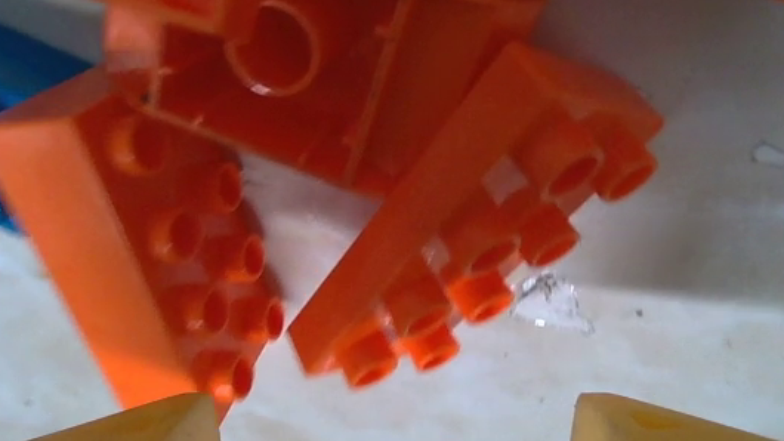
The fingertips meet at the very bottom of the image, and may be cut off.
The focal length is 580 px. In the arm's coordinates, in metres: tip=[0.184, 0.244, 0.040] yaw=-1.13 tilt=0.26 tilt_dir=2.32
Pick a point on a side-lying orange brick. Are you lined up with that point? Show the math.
Side-lying orange brick: pixel (481, 227)
Where the gripper would land: (415, 356)
Error right in the image ≈ 0.010 m
Error up in the image ≈ 0.036 m
Image right, in the arm's axes = (cos(yaw), sin(yaw)) = (cos(-1.13), sin(-1.13)) = (0.427, -0.904)
Image up, in the arm's axes = (-sin(yaw), cos(yaw)) = (0.904, 0.427)
Move = error right · image right + error up · image up = 0.010 · (0.427, -0.904) + 0.036 · (0.904, 0.427) = (0.037, 0.006) m
Target = tip + move = (0.184, 0.244) + (0.037, 0.006) = (0.221, 0.250) m
Length of the move = √(0.037² + 0.006²) = 0.037 m
Lined up (within 0.02 m)? 0.037 ≥ 0.02, so no
